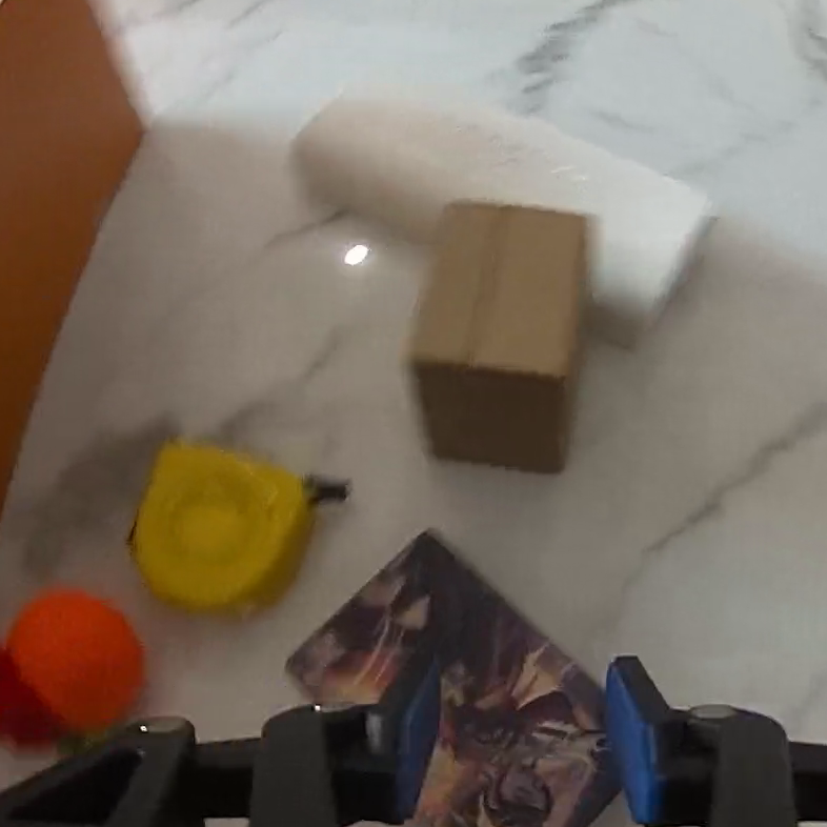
The physical width of the brown carton comes out to 0.04 m.
Between the counter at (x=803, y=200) and the brown carton, the one that comes first in depth is the brown carton.
The longest visible dimension of the brown carton is 0.08 m.
